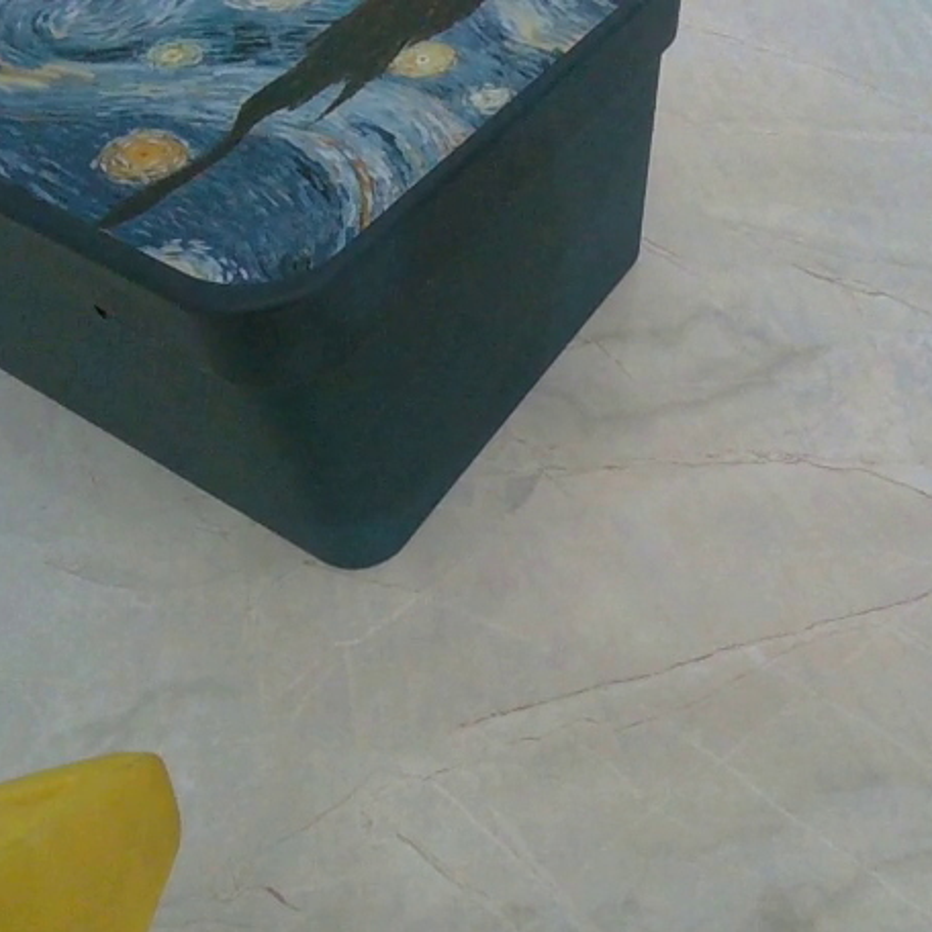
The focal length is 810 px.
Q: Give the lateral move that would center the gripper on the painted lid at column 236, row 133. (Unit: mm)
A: Left by 51 mm
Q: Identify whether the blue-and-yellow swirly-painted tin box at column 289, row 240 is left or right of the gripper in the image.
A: Left
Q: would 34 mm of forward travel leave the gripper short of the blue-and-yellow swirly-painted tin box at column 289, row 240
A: Yes
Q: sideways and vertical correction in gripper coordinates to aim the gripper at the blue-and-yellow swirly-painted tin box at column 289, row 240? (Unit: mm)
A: Left by 39 mm, then up by 56 mm
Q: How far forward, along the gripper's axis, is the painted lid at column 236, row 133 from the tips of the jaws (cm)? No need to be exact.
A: ~6 cm
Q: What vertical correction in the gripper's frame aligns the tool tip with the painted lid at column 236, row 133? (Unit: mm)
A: Up by 68 mm
